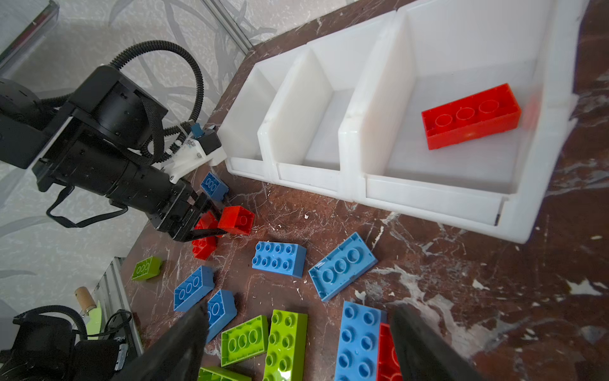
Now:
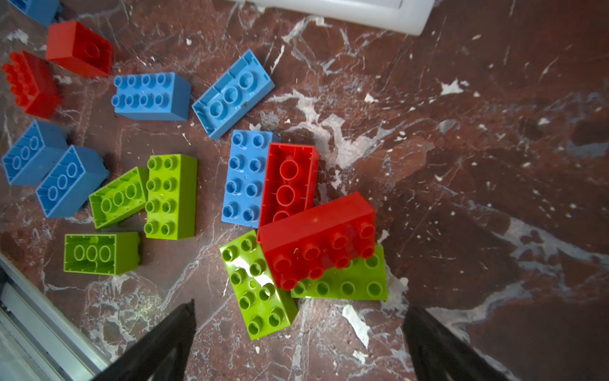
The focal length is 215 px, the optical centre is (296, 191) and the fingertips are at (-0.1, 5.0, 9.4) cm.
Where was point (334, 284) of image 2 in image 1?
out of view
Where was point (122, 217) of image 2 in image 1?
[242, 360]
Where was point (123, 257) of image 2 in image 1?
out of view
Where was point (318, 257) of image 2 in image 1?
out of view
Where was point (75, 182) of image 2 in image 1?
[216, 320]
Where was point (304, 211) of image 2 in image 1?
out of view
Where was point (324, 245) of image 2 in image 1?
out of view
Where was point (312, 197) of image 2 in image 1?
out of view
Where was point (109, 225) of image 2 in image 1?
[231, 365]
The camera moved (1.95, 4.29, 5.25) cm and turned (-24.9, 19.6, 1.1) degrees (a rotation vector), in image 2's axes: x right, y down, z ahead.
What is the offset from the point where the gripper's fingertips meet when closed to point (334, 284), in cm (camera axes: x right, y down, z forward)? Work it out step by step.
Match in image 1: out of view, so can't triangulate
Depth by eye ≈ 14.0 cm
Right of the camera ≈ 2.5 cm
Down from the camera ≈ 5.6 cm
From the fingertips = (right, down, depth) - fingertips = (2.5, 5.6, 14.0) - (-0.1, 5.0, 9.4) = (2.6, 0.6, 4.6) cm
Between the fingers? no
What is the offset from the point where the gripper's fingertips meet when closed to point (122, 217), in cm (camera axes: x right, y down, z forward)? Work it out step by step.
Match in image 1: (242, 360)
Lens distortion: small
Without the rotation = (242, 360) rotated by (24.9, -19.6, -1.1) degrees = (177, 255)
Shift in x = 177 - 122 = 55 px
Pixels from centre = 177 - 296 = -119 px
Depth = (focal length * move right - pixels from centre * move ahead) / shift = (215 * 1.95 - (-119) * 5.25) / 55 = (419.25 - (-624.75)) / 55 = 1044 / 55 = 19.0 cm
Right of the camera ≈ -15.4 cm
Down from the camera ≈ 2.1 cm
From the fingertips = (right, down, depth) - fingertips = (-15.4, 2.1, 19.0) - (-0.1, 5.0, 9.4) = (-15.3, -2.9, 9.6) cm
Between the fingers? no
